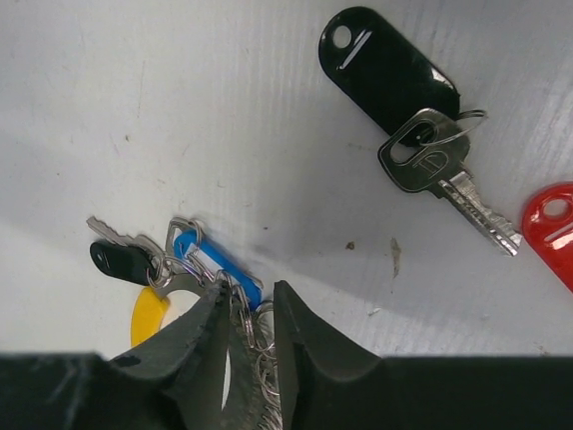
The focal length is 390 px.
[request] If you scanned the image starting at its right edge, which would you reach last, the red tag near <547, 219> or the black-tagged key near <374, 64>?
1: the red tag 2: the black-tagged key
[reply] 2
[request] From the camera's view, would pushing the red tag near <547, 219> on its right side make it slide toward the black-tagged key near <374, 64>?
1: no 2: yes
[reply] 2
